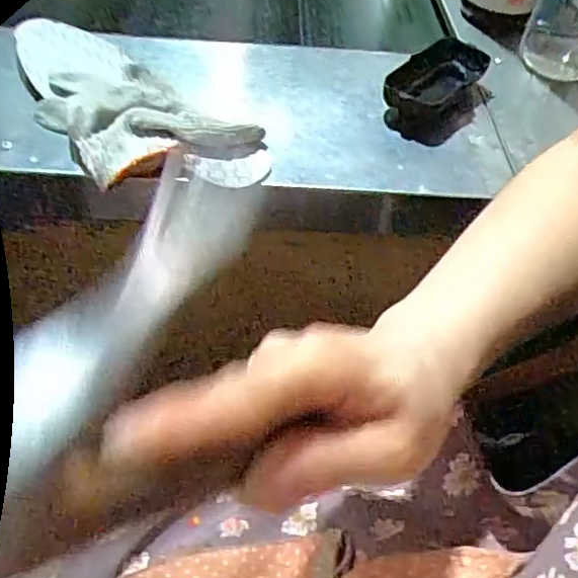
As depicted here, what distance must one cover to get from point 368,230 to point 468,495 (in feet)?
0.711

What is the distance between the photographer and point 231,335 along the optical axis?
1.680 ft

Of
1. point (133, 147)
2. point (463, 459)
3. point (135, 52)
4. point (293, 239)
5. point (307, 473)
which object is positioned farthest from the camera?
point (135, 52)

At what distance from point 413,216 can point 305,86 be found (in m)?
0.160

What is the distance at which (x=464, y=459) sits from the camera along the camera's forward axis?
31.8 cm

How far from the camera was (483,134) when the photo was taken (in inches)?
19.46

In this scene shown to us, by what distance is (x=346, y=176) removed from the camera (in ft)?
1.466

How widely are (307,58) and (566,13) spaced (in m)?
0.227

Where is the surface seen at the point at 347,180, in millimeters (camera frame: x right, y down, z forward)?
(43, -80, 443)

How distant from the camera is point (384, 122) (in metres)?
0.493

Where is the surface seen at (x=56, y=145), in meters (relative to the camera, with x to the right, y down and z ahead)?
(-0.169, -0.104, 0.434)

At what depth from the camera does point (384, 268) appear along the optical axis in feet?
1.586

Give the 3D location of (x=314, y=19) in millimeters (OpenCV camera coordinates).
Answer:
(45, -477, 1061)

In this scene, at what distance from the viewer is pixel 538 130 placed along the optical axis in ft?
1.661

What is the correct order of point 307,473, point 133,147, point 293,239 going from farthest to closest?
point 293,239
point 133,147
point 307,473

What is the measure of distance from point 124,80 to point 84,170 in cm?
9.8

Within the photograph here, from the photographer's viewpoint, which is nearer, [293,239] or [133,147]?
[133,147]

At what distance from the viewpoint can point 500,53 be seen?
1.876 ft

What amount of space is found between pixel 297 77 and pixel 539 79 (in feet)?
0.732

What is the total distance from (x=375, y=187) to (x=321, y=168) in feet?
0.146

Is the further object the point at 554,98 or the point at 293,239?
the point at 554,98

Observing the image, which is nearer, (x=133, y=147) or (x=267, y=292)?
(x=133, y=147)

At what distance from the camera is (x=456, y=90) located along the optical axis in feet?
1.704
